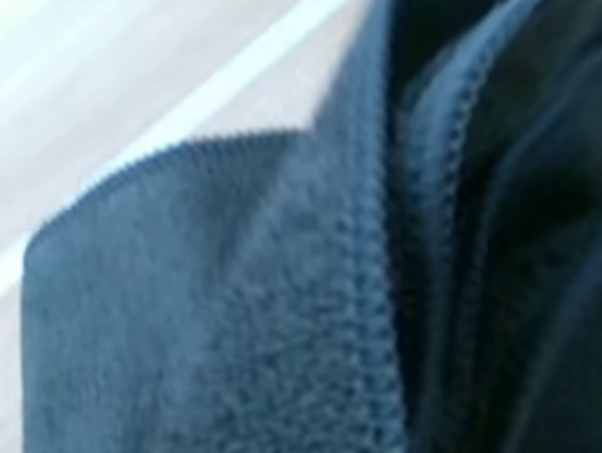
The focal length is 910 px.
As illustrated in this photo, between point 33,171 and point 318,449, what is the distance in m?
0.204

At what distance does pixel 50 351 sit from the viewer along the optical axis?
0.221m

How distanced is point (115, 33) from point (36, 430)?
0.475 ft

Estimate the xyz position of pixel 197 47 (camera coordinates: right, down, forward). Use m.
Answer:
(-0.033, -0.056, 0.285)

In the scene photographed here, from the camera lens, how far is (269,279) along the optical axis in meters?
0.123

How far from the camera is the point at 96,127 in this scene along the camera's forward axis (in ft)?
0.936

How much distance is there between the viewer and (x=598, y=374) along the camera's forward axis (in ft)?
0.548

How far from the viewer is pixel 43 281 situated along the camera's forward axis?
0.757ft

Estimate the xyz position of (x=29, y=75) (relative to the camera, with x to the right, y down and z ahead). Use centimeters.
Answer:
(-9.5, -5.2, 31.3)

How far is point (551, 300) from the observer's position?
0.173 metres

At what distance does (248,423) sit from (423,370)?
0.101ft

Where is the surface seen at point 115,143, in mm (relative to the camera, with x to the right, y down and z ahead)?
(-57, -25, 278)

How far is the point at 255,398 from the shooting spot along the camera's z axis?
0.114 m

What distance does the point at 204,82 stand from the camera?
0.275 m

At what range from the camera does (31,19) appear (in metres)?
0.328
